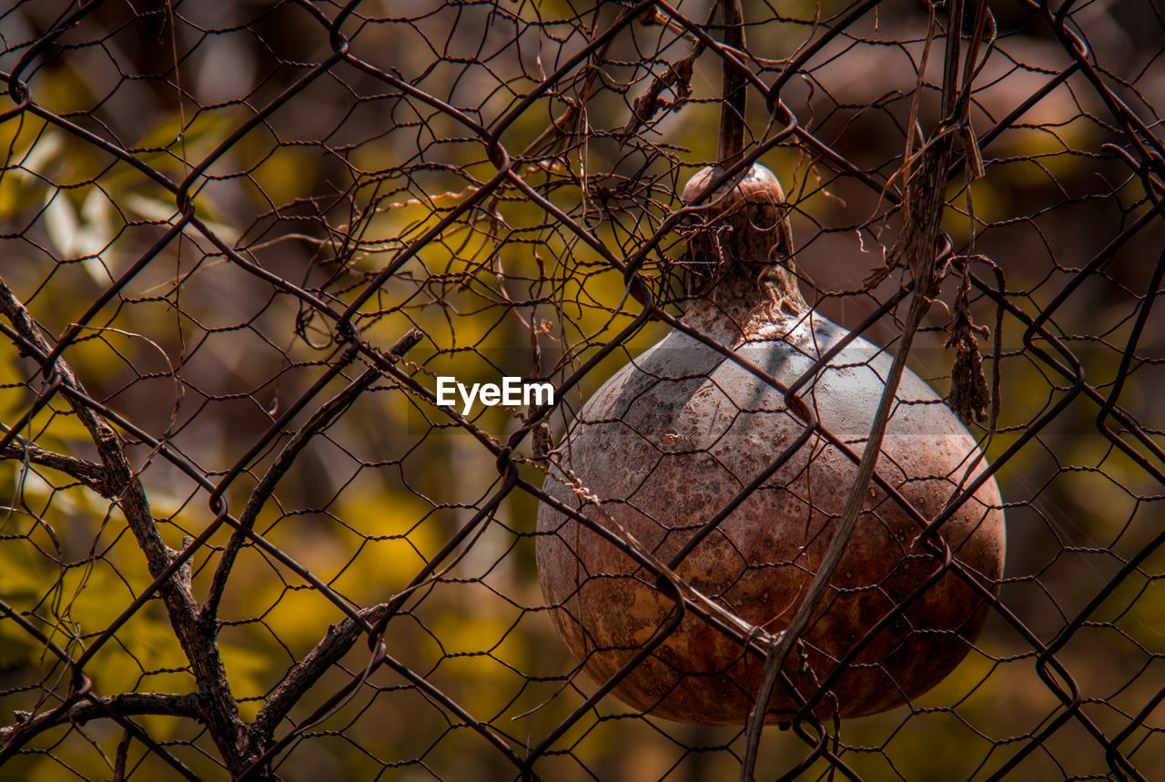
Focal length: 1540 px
how wide the pumpkin at column 785, row 523 is? Roughly is fine. Answer: 164mm or so.
Checking: how far is the pumpkin at column 785, row 523 from my camera right now? Roughly is fine. Answer: Estimated at 548mm.
